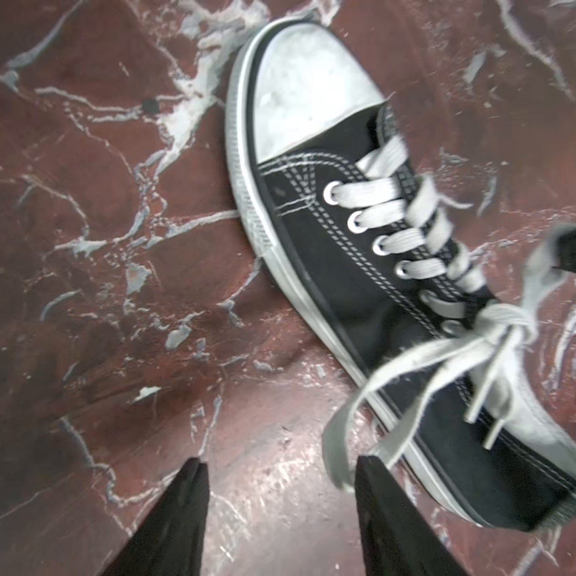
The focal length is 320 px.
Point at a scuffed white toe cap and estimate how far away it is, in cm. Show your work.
Location: (316, 87)
Opposite edges: (273, 36), (322, 132)
Size in pixels = sqrt((322 - 273)**2 + (132 - 36)**2) = 108 px
True size ~ 4.4 cm
Distance = focal length * true size / size in pixels = 320 * 4.4 / 108 = 13.0 cm
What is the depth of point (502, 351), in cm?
13.3
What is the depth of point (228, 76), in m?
0.172
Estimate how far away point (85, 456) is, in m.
0.137
